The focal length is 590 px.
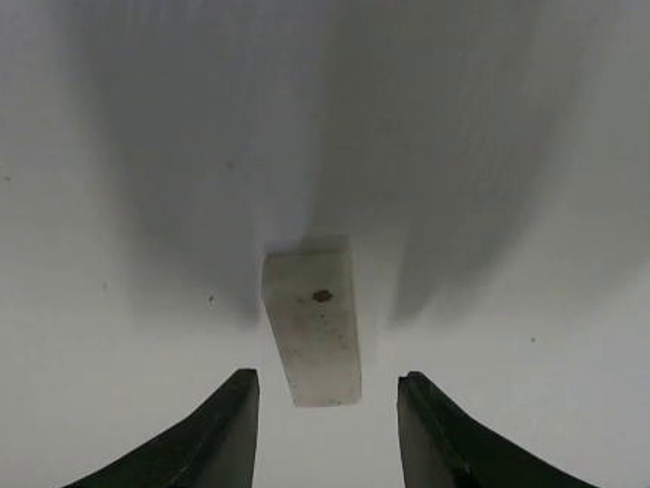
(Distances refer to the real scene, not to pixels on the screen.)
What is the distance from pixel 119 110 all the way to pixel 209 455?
0.211 ft

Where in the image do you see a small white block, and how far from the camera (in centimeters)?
[312, 323], 14.1 centimeters

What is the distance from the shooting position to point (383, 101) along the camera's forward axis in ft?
0.359

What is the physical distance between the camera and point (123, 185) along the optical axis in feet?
0.406

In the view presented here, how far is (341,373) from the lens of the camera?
0.157 meters

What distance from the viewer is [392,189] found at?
0.124 metres

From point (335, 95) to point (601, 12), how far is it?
1.79 inches

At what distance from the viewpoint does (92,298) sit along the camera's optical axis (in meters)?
0.151

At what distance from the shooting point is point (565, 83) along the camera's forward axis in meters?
0.106

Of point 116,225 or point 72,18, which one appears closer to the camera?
point 72,18

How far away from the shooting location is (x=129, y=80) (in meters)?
0.107

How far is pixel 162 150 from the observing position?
0.386 ft

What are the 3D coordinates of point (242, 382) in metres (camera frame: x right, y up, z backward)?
(-0.018, -0.030, -0.128)

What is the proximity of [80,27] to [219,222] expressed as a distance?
47 mm

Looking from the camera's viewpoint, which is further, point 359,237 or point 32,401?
point 32,401

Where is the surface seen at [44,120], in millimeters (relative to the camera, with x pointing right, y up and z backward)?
(-52, 23, -113)

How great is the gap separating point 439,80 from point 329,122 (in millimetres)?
21

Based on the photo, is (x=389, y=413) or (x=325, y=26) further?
(x=389, y=413)
